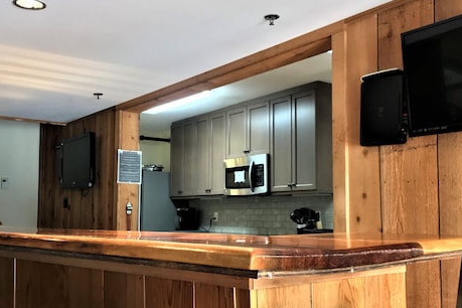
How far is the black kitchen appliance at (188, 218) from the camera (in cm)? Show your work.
Edges: (177, 218), (201, 218)
Real size ≈ 30.1 cm
Size in the image = 201 - 177 = 24 px
Focal length ≈ 500 px
Distance from the camera = focal length × real size / size in the image = 500 × 30.1 / 24 = 627.1 cm
